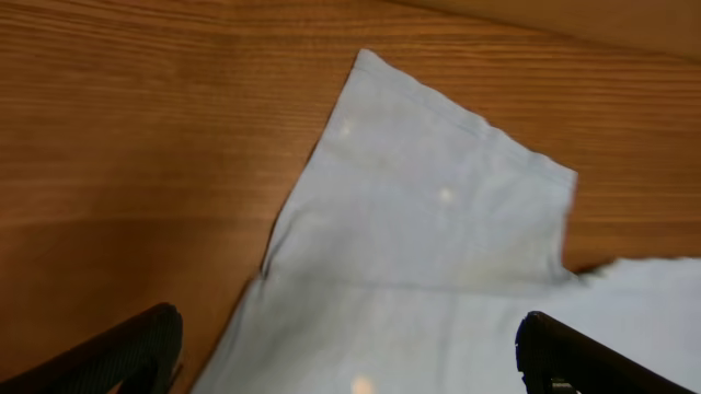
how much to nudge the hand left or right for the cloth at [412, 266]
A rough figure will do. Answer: About 4 cm right, I think.
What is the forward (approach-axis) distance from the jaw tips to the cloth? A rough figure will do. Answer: Roughly 13 cm.
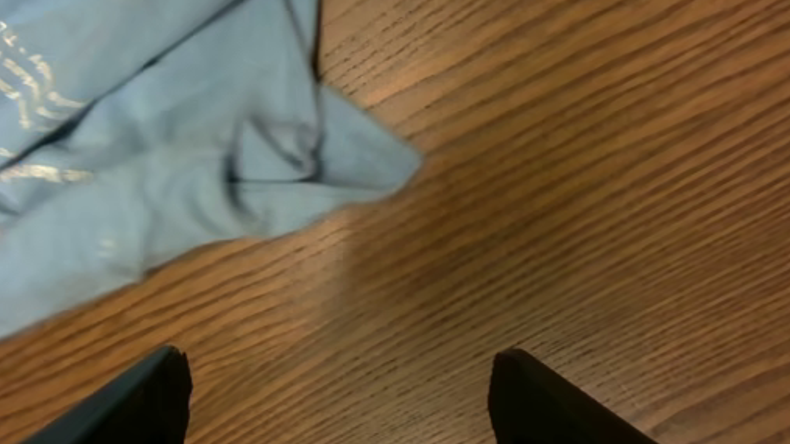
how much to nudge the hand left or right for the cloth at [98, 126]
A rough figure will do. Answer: About 10 cm left, I think.
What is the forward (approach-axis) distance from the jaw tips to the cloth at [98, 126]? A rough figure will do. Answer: Roughly 14 cm.
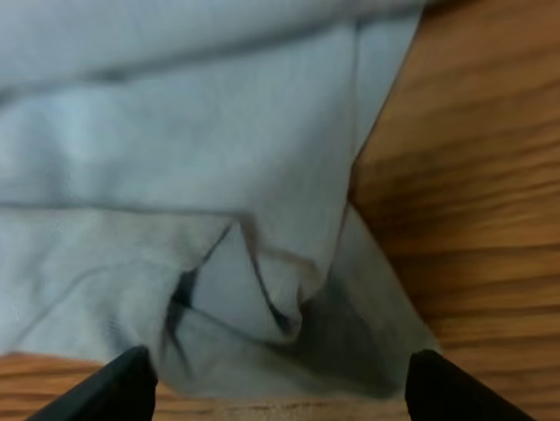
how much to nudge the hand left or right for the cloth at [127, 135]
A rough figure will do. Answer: About 5 cm left, I think.
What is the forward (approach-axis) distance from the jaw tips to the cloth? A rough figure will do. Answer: Roughly 5 cm.
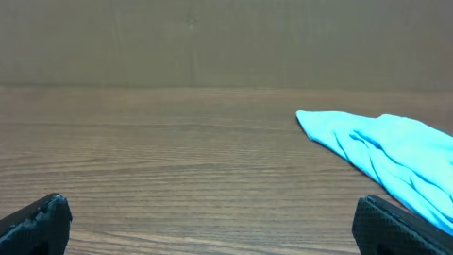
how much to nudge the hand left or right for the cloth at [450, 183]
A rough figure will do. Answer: About 26 cm right, I think.
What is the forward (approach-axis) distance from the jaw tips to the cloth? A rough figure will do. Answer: Roughly 20 cm.
